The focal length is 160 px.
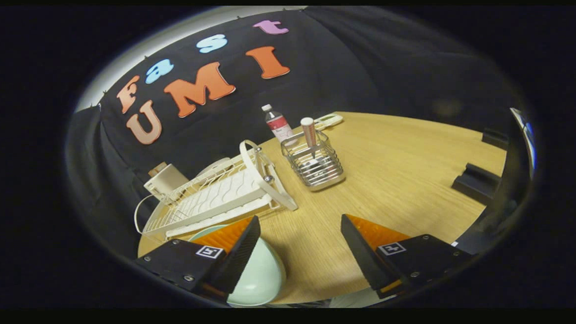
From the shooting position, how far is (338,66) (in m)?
0.68

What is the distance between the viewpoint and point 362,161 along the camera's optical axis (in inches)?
11.59

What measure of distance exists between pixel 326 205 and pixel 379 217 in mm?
83

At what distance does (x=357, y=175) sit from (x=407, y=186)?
92mm

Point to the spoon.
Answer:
(310, 137)

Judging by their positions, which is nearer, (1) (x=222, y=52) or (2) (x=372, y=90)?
(1) (x=222, y=52)

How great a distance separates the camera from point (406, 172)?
0.21 m

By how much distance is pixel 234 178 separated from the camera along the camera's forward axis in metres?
0.48

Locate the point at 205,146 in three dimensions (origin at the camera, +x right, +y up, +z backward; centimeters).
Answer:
(-42.0, 9.1, -74.7)

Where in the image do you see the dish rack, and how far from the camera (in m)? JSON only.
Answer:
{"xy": [220, 196], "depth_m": 0.391}

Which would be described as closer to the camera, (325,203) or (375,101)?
(325,203)

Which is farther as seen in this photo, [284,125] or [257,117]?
[257,117]

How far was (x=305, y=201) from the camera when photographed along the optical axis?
0.26 m

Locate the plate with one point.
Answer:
[260, 275]

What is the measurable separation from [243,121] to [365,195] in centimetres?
68.1

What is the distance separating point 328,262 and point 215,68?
865 mm

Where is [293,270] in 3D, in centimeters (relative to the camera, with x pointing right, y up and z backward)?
(0.5, -14.2, -14.4)

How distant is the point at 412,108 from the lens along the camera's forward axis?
25.70 inches

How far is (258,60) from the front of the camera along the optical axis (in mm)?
618

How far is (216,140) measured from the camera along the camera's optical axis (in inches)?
29.44

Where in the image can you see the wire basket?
(314, 167)
